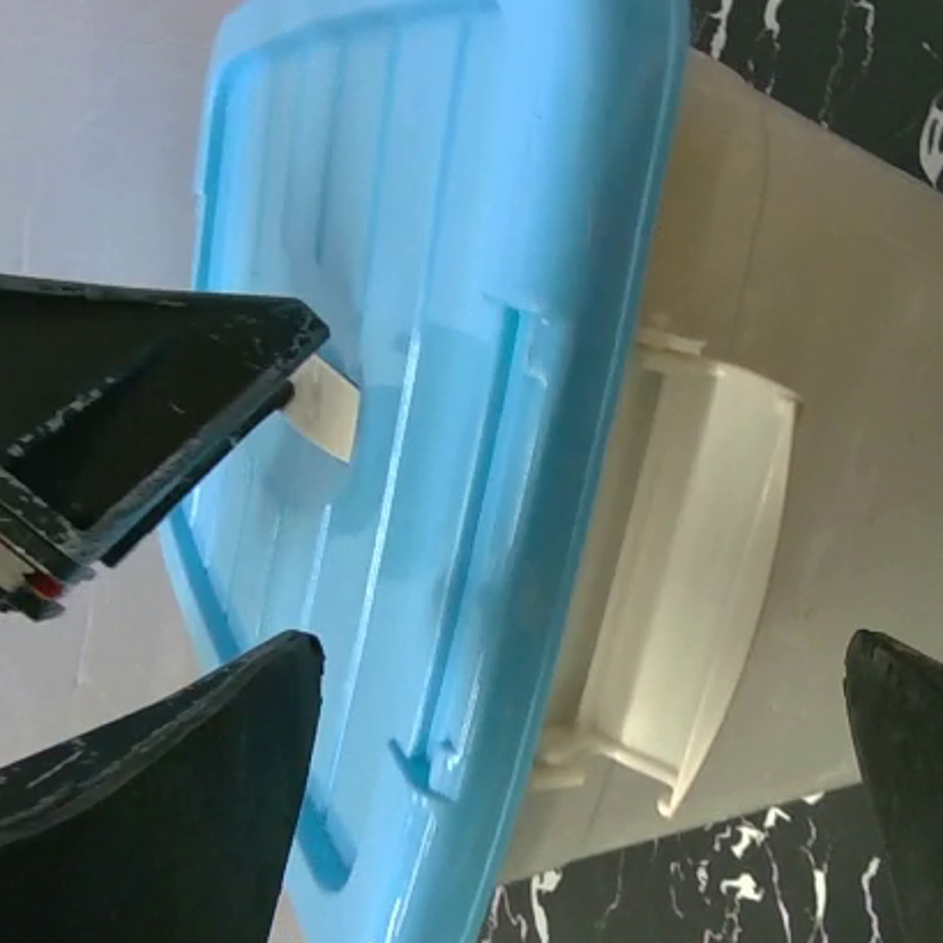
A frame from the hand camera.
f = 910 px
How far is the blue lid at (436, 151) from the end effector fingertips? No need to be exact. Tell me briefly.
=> Close to 0.10 metres.
